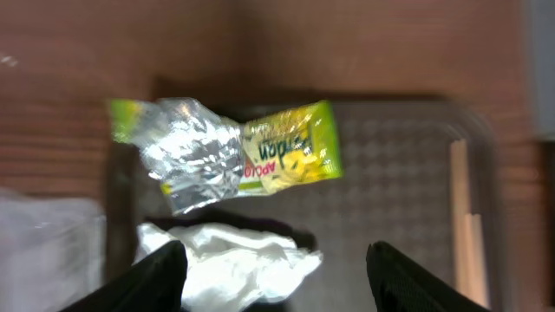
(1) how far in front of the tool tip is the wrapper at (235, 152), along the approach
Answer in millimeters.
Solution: 105
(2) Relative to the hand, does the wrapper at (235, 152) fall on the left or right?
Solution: left
